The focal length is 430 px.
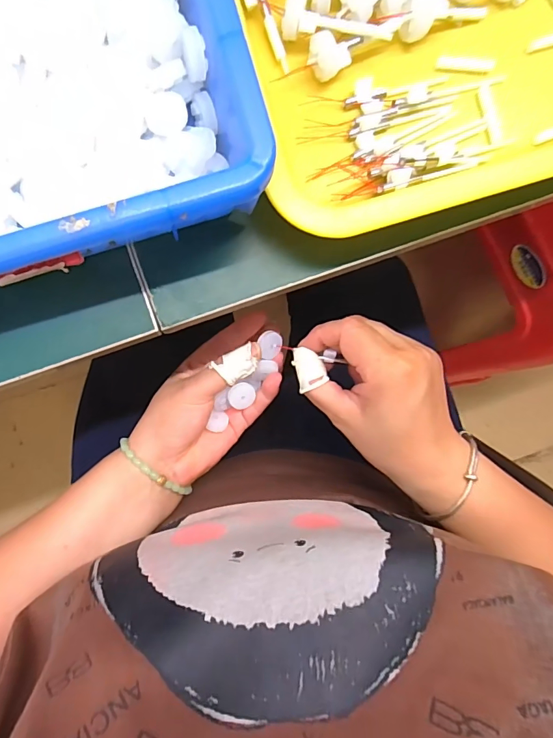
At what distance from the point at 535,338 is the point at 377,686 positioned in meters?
0.544

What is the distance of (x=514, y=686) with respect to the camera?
0.195 metres

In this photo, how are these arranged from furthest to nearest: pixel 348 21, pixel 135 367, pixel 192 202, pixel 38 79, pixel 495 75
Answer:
pixel 135 367, pixel 495 75, pixel 348 21, pixel 38 79, pixel 192 202

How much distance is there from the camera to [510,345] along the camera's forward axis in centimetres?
65.6

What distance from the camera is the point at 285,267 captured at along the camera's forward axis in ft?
0.799

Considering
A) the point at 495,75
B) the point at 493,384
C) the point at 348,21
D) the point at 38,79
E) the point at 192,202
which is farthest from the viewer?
the point at 493,384

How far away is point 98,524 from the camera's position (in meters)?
0.283

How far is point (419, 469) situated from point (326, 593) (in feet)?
0.356

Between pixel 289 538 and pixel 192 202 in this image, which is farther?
pixel 289 538

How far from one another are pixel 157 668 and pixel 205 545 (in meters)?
0.072

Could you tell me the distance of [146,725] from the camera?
164mm

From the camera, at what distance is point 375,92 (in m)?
0.246

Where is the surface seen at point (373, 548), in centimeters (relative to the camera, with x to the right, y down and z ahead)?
(4.8, 9.6, 23.3)

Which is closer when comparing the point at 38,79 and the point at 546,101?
the point at 38,79

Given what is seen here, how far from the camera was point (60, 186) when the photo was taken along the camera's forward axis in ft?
0.661

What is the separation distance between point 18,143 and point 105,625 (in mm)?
239

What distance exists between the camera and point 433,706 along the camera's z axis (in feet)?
0.620

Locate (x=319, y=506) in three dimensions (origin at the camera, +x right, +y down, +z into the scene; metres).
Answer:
(0.026, 0.095, 0.298)

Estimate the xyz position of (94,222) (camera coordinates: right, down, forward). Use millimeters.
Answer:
(-75, -59, 165)

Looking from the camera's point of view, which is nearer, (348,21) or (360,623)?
(360,623)

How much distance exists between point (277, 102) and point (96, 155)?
10.2 centimetres

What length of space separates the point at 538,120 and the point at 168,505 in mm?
333

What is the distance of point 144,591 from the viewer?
21.0 centimetres
